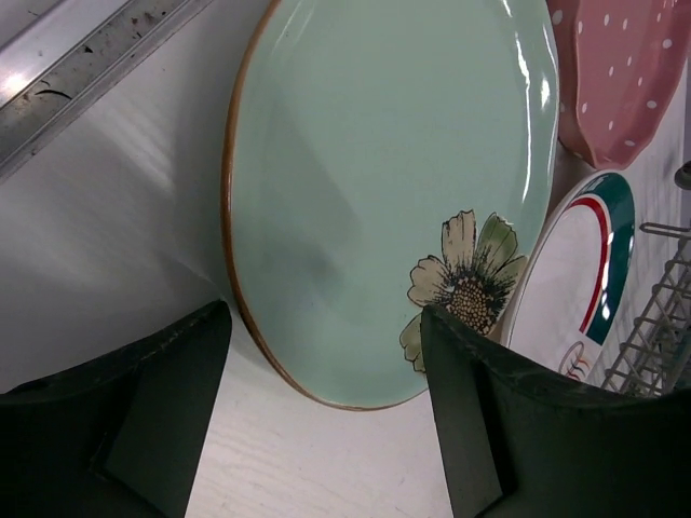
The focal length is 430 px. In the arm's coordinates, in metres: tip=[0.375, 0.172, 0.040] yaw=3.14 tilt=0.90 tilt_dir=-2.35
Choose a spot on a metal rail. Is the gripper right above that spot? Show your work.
Metal rail: at (76, 76)
Where the gripper would land: (284, 292)
Error right in the picture ≈ -0.060 m
Error up in the picture ≈ 0.075 m
Picture right, in the arm's axes = (cos(yaw), sin(yaw)) = (cos(3.14), sin(3.14)) = (-1.000, 0.002)
Picture up, in the arm's axes = (-sin(yaw), cos(yaw)) = (-0.002, -1.000)
Move = error right × picture right + error up × picture up = -0.060 × (-1.000, 0.002) + 0.075 × (-0.002, -1.000) = (0.060, -0.075) m
Target = tip + move = (0.375, 0.172) + (0.060, -0.075) = (0.435, 0.097) m
Distance to move = √(0.060² + (-0.075)²) = 0.096 m
Lined up (within 0.02 m)? 0.096 ≥ 0.02, so no
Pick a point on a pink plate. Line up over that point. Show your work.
Pink plate: at (621, 76)
Where the gripper would land: (284, 292)
Error right in the picture ≈ 0.274 m
Error up in the picture ≈ 0.099 m
Picture right, in the arm's axes = (cos(yaw), sin(yaw)) = (cos(3.14), sin(3.14)) = (-1.000, 0.002)
Picture up, in the arm's axes = (-sin(yaw), cos(yaw)) = (-0.002, -1.000)
Move = error right × picture right + error up × picture up = 0.274 × (-1.000, 0.002) + 0.099 × (-0.002, -1.000) = (-0.274, -0.098) m
Target = tip + move = (0.375, 0.172) + (-0.274, -0.098) = (0.101, 0.074) m
Distance to move = √((-0.274)² + (-0.098)²) = 0.291 m
Lined up before the move (within 0.02 m)? 0.291 ≥ 0.02, so no
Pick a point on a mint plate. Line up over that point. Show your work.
Mint plate: at (378, 183)
Where the gripper would land: (284, 292)
Error right in the picture ≈ 0.050 m
Error up in the picture ≈ 0.039 m
Picture right, in the arm's axes = (cos(yaw), sin(yaw)) = (cos(3.14), sin(3.14)) = (-1.000, 0.002)
Picture up, in the arm's axes = (-sin(yaw), cos(yaw)) = (-0.002, -1.000)
Move = error right × picture right + error up × picture up = 0.050 × (-1.000, 0.002) + 0.039 × (-0.002, -1.000) = (-0.050, -0.039) m
Target = tip + move = (0.375, 0.172) + (-0.050, -0.039) = (0.325, 0.133) m
Distance to move = √((-0.050)² + (-0.039)²) = 0.063 m
Lined up before the move (within 0.02 m)? 0.063 ≥ 0.02, so no
